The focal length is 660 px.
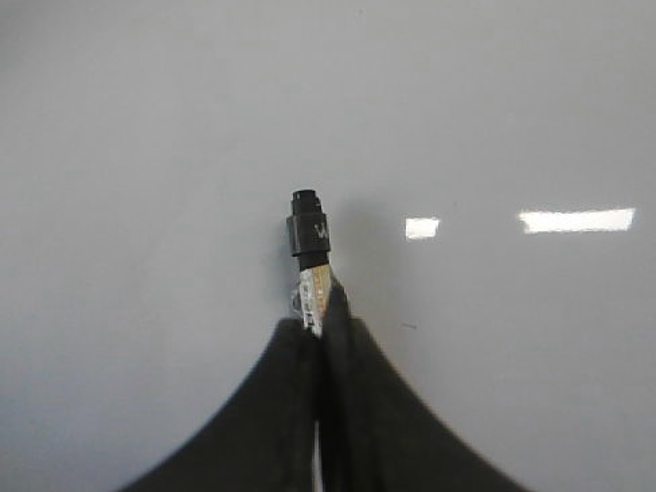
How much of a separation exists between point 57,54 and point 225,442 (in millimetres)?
367

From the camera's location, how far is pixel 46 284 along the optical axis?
37.7 centimetres

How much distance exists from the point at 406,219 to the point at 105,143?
17.9 centimetres

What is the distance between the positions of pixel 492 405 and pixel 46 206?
0.273 m

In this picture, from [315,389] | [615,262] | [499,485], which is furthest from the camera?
[615,262]

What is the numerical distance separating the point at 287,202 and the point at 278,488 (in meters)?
0.307

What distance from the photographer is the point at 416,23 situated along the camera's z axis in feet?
1.230

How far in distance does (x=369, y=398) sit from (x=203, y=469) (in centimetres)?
2.8

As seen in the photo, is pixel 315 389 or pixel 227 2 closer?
pixel 315 389

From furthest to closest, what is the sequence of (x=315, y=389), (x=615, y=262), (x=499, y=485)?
(x=615, y=262)
(x=315, y=389)
(x=499, y=485)

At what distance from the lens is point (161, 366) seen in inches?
14.60

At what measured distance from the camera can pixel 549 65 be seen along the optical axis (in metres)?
0.367

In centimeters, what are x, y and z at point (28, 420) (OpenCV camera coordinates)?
(-16.7, 9.7, 37.4)

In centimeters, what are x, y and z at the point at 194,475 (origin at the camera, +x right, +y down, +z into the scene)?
(-1.4, 2.4, 7.1)

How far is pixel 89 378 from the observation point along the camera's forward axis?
37.3 centimetres

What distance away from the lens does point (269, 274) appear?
1.213ft

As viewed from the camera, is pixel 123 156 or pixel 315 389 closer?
pixel 315 389

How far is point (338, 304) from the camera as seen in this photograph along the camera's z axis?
0.399ft

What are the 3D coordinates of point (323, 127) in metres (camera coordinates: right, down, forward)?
(-0.003, -0.068, 0.374)

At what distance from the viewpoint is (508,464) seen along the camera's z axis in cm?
35.5

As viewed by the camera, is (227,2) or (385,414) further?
(227,2)

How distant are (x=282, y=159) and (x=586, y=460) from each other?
228 millimetres

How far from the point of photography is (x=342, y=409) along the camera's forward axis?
0.096 metres
